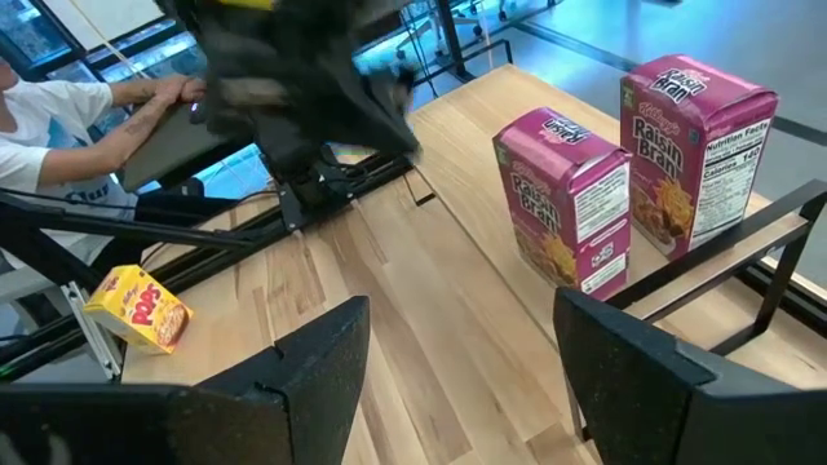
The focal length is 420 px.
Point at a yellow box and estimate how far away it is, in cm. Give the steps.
Position in the image: (136, 309)
Endpoints: (101, 283), (180, 335)
Size in pixels = √((180 - 101)² + (335 - 283)²) = 95 px
Actual size ≈ 12.8 cm
Distance = focal length · actual size / size in pixels = 420 · 12.8 / 95 = 56.6 cm
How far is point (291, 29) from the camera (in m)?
0.254
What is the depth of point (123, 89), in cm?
124.9
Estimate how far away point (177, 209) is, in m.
0.992
